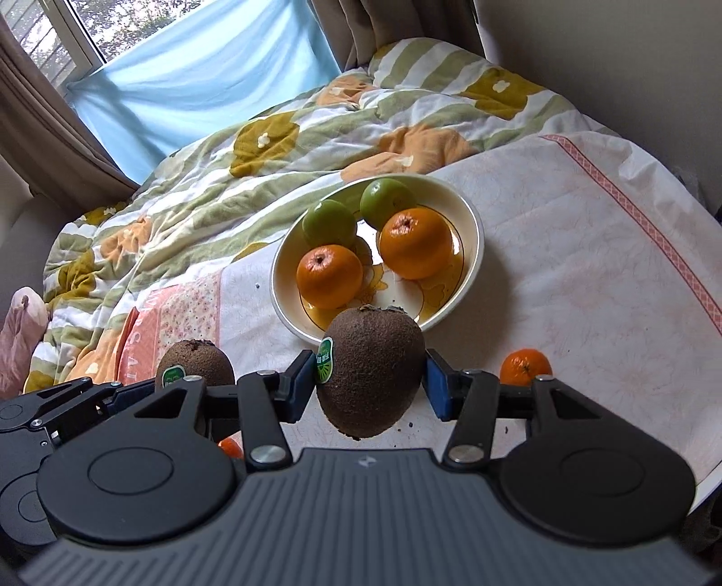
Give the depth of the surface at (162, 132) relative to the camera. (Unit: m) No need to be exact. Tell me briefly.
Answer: The surface at (162, 132) sits 1.27 m from the camera.
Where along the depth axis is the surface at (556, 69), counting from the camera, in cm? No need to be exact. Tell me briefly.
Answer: The range from the camera to the surface at (556, 69) is 80 cm.
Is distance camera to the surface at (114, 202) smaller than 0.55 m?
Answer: no
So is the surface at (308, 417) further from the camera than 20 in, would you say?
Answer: no
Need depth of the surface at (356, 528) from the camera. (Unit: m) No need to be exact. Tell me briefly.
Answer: Seen from the camera, the surface at (356, 528) lies at a depth of 0.04 m.
